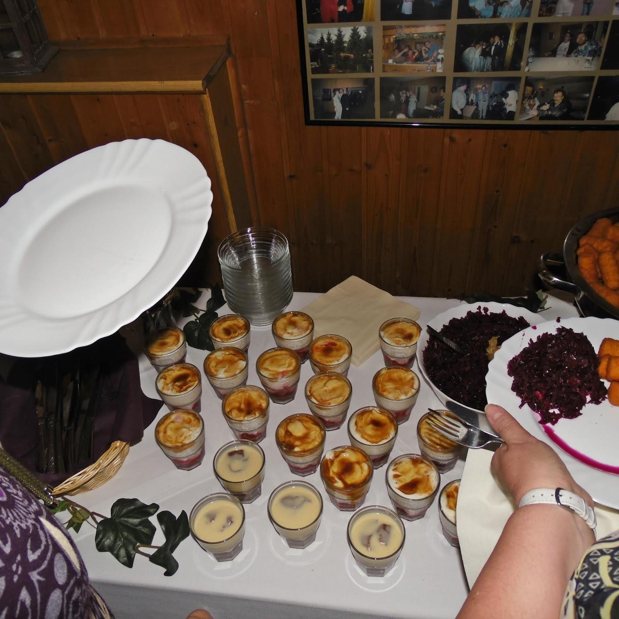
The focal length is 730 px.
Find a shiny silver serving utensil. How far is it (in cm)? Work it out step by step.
Pixel: (460, 431)
Edge pixels: (428, 418), (502, 442)
Apparent size = √((502 - 428)² + (442 - 418)²) = 78 px
Physical size ≈ 10.0 cm
Distance = focal length × physical size / apparent size = 730 × 10.0 / 78 = 93.6 cm
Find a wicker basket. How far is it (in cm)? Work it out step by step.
Pixel: (95, 471)
Edge pixels: (54, 496), (128, 448)
Apparent size = √((128 - 54)² + (496 - 448)²) = 88 px
Physical size ≈ 12.1 cm
Distance = focal length × physical size / apparent size = 730 × 12.1 / 88 = 100.4 cm
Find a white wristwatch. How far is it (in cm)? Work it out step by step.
Pixel: (561, 501)
Edge pixels: (527, 492), (594, 513)
Apparent size = √((594 - 527)² + (513 - 492)²) = 70 px
Physical size ≈ 7.5 cm
Distance = focal length × physical size / apparent size = 730 × 7.5 / 70 = 78.2 cm
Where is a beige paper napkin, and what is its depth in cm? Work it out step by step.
Pixel: (357, 315)
Edge pixels: (303, 310), (418, 315)
Apparent size = √((418 - 303)² + (315 - 310)²) = 115 px
Physical size ≈ 19.2 cm
Distance = focal length × physical size / apparent size = 730 × 19.2 / 115 = 121.9 cm
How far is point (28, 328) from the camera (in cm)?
94.7
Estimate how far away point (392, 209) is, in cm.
165.3
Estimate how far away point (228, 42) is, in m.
1.429
